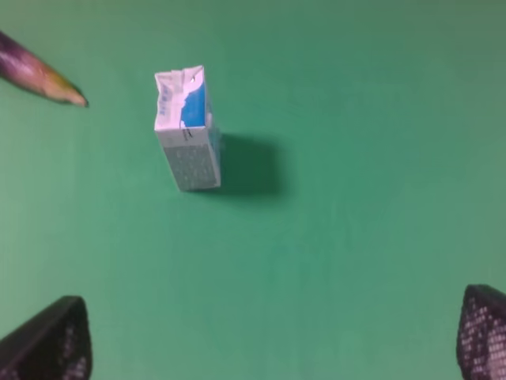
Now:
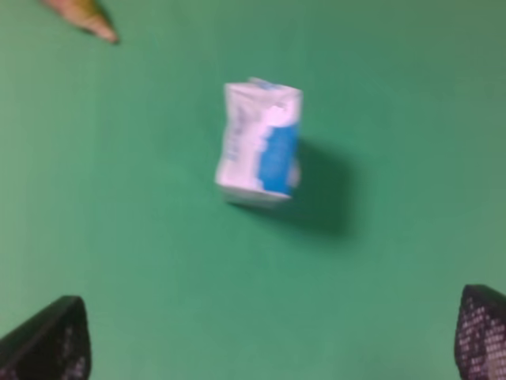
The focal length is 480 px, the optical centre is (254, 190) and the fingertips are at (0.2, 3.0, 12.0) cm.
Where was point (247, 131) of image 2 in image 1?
[171, 98]
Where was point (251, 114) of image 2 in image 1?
[172, 88]
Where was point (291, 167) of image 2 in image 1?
[206, 112]
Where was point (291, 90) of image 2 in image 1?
[198, 68]
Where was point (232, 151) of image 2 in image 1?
[161, 109]
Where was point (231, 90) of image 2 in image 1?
[155, 77]
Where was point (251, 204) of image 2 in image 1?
[201, 188]
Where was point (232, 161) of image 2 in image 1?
[161, 114]
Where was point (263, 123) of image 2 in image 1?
[183, 93]
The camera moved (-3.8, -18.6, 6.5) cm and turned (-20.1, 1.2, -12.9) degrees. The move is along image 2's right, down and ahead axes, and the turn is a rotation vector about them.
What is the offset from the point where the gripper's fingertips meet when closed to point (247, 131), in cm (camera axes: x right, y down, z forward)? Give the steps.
In image 1: (171, 98)
Lens distortion: small
Corrected for the turn = (171, 98) rotated by (20.1, -1.2, 12.9) degrees = (194, -119)
Parallax in y = -119 - 131 = -250 px
Pixels from centre = -119 - 190 = -309 px
Depth = (focal length * move down - pixels from centre * move ahead) / parallax = (480 * (-18.6) - (-309) * 6.5) / (-250) = (-8928 - (-2008.5)) / (-250) = -6919.5 / (-250) = 27.7 cm
Right of the camera = (x - centre x) * depth / focal length = (247 - 254) * 27.7 / 480 = -0.4 cm
Down from the camera = (y - centre y) * depth / focal length = (131 - 190) * 27.7 / 480 = -3.4 cm
From the fingertips = (right, down, depth) - fingertips = (-0.4, -3.4, 27.7) - (0.2, 3.0, 12.0) = (-0.6, -6.4, 15.7) cm
Between the fingers? no
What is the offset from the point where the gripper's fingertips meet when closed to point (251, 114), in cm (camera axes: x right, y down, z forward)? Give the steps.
In image 1: (172, 88)
Lens distortion: small
Corrected for the turn = (172, 88) rotated by (20.1, -1.2, 12.9) degrees = (198, -131)
Parallax in y = -131 - 114 = -245 px
Pixels from centre = -131 - 190 = -321 px
Depth = (focal length * move down - pixels from centre * move ahead) / parallax = (480 * (-18.6) - (-321) * 6.5) / (-245) = (-8928 - (-2086.5)) / (-245) = -6841.5 / (-245) = 27.9 cm
Right of the camera = (x - centre x) * depth / focal length = (251 - 254) * 27.9 / 480 = -0.2 cm
Down from the camera = (y - centre y) * depth / focal length = (114 - 190) * 27.9 / 480 = -4.4 cm
From the fingertips = (right, down, depth) - fingertips = (-0.2, -4.4, 27.9) - (0.2, 3.0, 12.0) = (-0.4, -7.4, 15.9) cm
Between the fingers? no
